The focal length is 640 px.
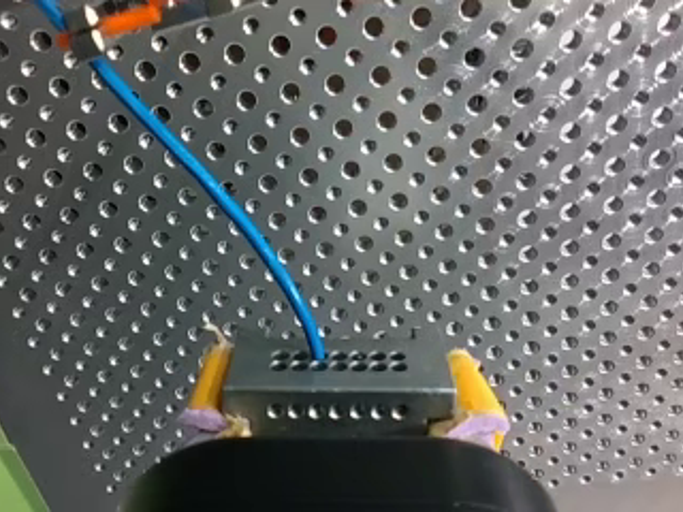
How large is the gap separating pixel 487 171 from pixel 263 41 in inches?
4.61

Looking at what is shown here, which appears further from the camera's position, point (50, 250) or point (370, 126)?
point (50, 250)

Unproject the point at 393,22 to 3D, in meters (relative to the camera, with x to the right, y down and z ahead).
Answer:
(0.022, -0.097, 0.271)

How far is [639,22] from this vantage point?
271 millimetres

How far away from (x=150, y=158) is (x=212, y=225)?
1.68 inches

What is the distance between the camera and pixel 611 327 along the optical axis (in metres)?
0.346

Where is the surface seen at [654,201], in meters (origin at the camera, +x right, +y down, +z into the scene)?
(0.150, -0.026, 0.312)

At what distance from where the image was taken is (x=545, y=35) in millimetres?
274

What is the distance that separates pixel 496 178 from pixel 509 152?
0.043ft

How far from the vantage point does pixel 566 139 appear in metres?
0.296

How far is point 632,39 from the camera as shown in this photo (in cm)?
27.4

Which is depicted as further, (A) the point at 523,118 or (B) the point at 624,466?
(B) the point at 624,466

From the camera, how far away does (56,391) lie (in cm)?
37.3

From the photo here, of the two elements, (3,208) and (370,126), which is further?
(3,208)

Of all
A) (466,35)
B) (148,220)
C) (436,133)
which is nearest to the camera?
(466,35)

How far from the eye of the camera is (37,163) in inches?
11.90

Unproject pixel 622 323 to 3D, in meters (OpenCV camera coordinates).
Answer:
(0.150, 0.036, 0.346)

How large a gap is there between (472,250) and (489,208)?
2.4 cm

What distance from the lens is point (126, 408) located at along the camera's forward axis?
0.378 meters

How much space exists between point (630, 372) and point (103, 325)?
29.3 centimetres

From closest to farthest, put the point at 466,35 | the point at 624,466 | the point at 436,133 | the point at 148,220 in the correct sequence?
the point at 466,35
the point at 436,133
the point at 148,220
the point at 624,466

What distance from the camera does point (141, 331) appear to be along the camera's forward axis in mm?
350

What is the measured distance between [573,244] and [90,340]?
0.262 meters
